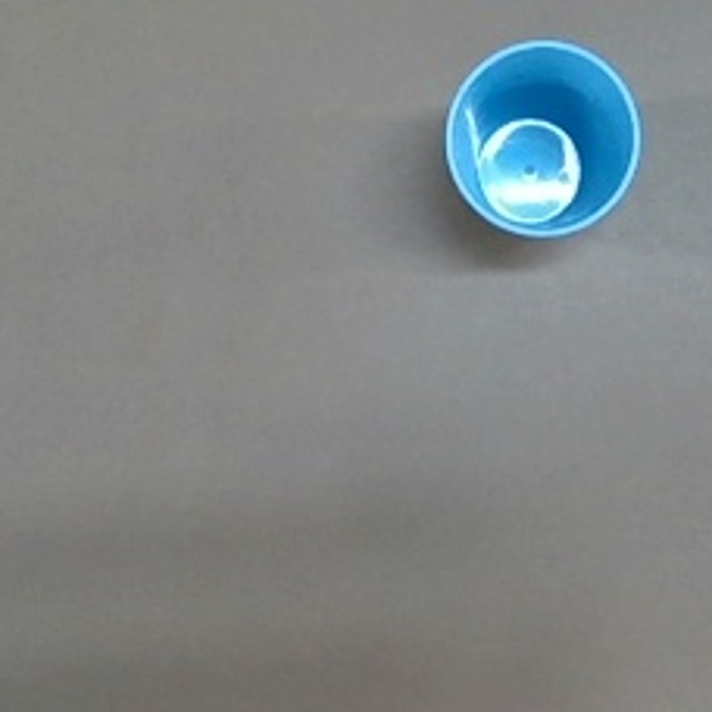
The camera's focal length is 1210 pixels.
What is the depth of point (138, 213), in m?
0.62
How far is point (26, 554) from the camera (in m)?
0.64
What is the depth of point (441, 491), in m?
0.64
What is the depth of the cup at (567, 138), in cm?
54.8
